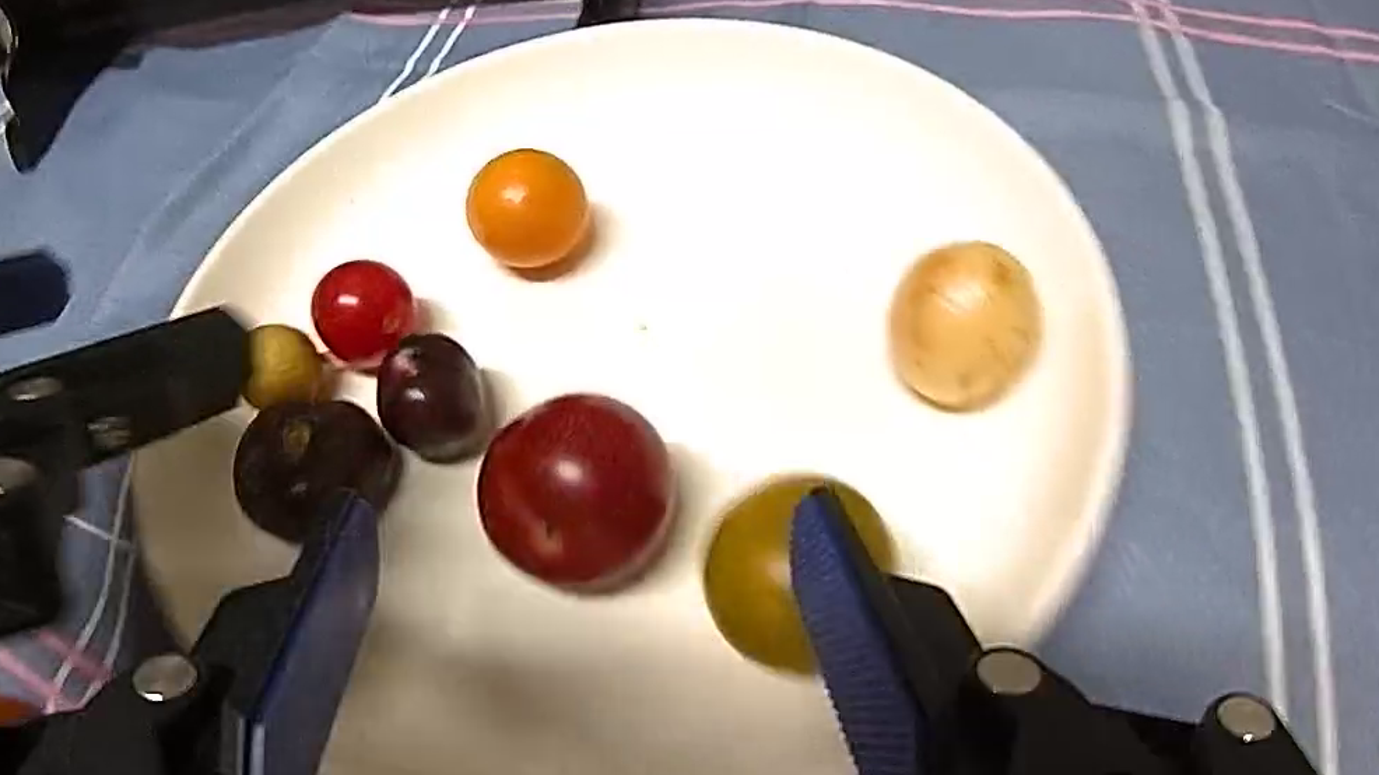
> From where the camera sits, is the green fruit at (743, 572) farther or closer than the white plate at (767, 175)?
closer
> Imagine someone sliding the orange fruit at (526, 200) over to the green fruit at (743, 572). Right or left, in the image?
right
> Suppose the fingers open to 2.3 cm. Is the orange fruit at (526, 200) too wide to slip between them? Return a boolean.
true
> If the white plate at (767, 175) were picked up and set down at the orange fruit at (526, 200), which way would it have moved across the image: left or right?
left
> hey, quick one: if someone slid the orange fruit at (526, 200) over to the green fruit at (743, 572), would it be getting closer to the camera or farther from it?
closer
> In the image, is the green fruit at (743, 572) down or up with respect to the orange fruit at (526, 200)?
down
